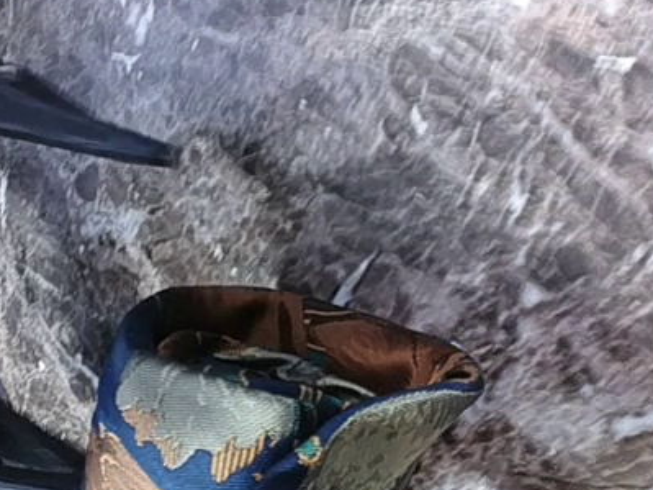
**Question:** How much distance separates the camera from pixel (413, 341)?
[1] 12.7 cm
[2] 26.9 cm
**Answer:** 1

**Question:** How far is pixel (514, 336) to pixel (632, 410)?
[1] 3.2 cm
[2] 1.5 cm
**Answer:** 1

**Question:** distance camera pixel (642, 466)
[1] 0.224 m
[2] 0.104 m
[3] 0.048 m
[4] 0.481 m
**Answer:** 2

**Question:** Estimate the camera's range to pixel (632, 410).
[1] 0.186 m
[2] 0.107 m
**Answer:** 2

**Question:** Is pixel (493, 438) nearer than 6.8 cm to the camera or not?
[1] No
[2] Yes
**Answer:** 1

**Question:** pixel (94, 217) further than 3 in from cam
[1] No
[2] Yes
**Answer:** 2

